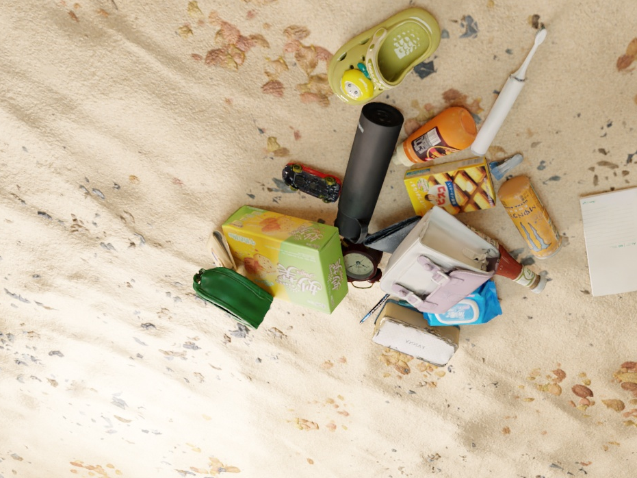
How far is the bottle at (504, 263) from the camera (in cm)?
112.6
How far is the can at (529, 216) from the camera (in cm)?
105.7
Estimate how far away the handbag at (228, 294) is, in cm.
115.3
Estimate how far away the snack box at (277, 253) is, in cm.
114.2
